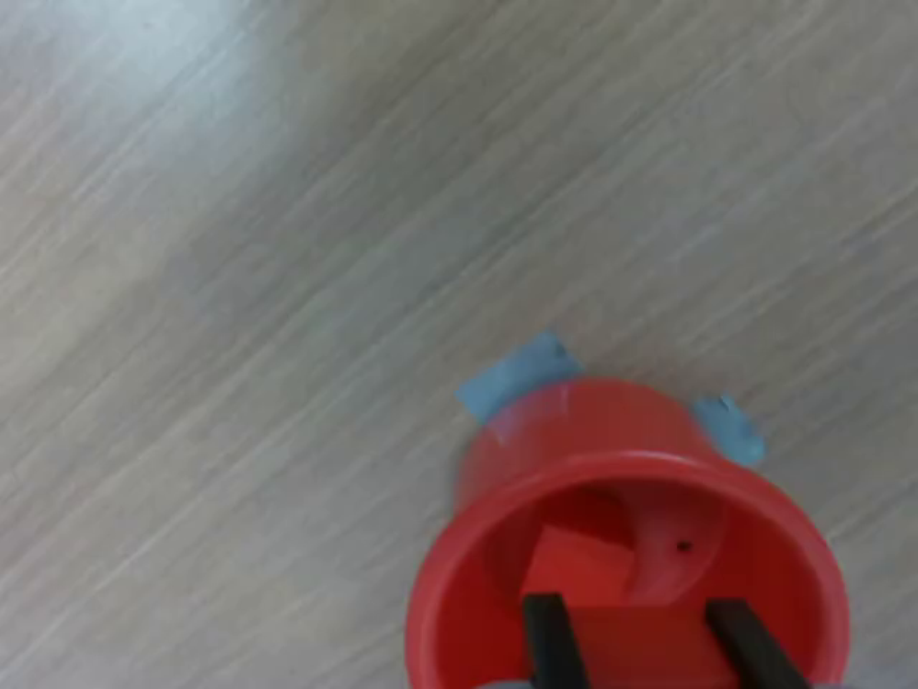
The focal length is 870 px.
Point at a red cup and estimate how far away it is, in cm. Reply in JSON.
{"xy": [597, 495], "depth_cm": 25.2}
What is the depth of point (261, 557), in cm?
27.2
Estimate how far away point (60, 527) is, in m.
0.27
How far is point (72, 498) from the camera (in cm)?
26.8
